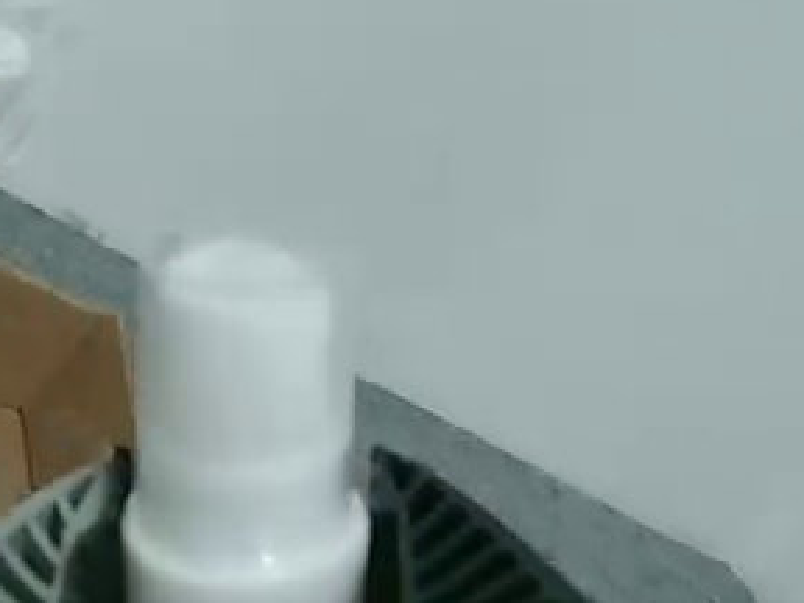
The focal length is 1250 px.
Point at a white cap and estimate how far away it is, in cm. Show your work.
Position in the image: (244, 529)
Edges: (135, 492), (350, 492)
Apparent size = 350 − 135 = 215 px
Physical size ≈ 2.0 cm
Distance = focal length × physical size / apparent size = 1250 × 2.0 / 215 = 11.6 cm
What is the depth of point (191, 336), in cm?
11.1
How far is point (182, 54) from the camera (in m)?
0.527
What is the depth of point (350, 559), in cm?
11.9
